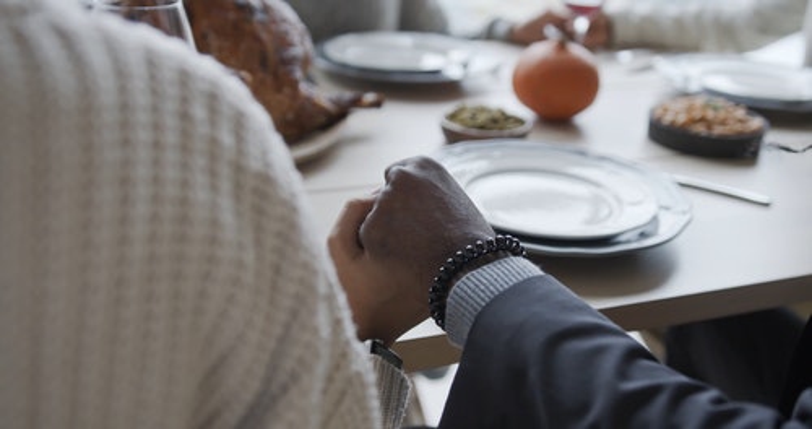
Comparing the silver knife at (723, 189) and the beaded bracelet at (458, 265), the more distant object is the silver knife.
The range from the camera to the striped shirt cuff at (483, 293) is 39in.
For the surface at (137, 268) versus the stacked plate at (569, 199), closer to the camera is the surface at (137, 268).
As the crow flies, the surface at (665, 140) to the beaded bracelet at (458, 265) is 19in.
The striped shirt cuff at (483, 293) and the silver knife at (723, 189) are 16in apart.
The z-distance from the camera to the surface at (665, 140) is 56in.
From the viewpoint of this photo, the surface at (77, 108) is 26in away.
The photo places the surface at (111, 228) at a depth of 27in.
